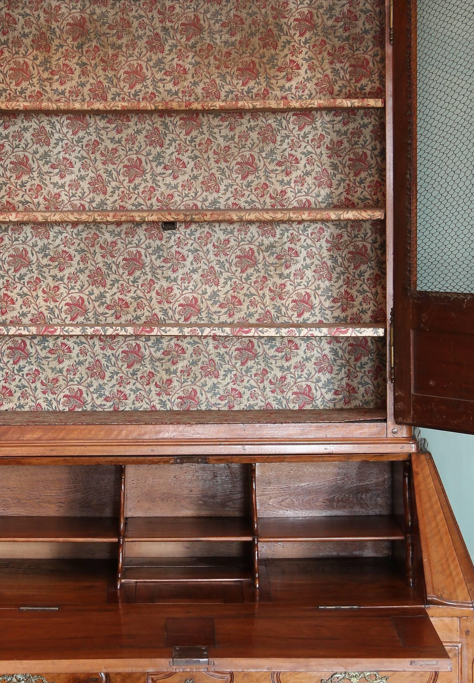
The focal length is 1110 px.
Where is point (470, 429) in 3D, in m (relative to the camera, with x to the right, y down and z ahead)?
(0.52, 0.20, 2.49)

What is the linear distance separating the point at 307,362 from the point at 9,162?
94cm

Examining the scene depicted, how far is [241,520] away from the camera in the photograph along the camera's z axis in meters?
2.85

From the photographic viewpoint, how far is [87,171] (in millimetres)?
2879

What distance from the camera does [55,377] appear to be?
2.92 metres

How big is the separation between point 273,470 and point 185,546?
30cm

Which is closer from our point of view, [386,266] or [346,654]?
[346,654]

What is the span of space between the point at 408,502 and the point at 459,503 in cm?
37

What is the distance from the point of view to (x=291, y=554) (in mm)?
2840

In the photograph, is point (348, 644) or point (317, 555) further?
point (317, 555)

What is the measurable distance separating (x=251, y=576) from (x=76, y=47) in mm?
1404

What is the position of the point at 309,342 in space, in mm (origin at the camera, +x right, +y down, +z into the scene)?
(191, 3, 2951)

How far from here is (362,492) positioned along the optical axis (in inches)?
115

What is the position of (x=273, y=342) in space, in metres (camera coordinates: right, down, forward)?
(0.10, 0.00, 2.97)

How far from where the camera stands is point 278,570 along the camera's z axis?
2722 millimetres

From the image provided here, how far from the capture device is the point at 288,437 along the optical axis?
104 inches

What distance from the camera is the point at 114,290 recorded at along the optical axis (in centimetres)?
291

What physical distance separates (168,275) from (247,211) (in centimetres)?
34

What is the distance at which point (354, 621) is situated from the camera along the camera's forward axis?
7.87 ft

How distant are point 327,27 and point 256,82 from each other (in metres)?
0.22
